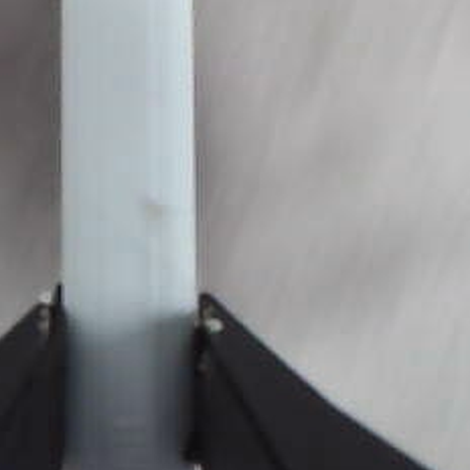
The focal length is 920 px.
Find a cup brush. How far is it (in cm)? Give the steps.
Location: (128, 59)
Edges: (62, 139), (194, 139)
Span in pixels = 194 − 62 = 132 px
Physical span ≈ 1.7 cm
Depth = focal length × physical span / span in pixels = 920 × 1.7 / 132 = 11.8 cm
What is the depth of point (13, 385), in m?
0.102
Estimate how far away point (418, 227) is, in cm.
24.2
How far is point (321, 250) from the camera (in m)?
0.236
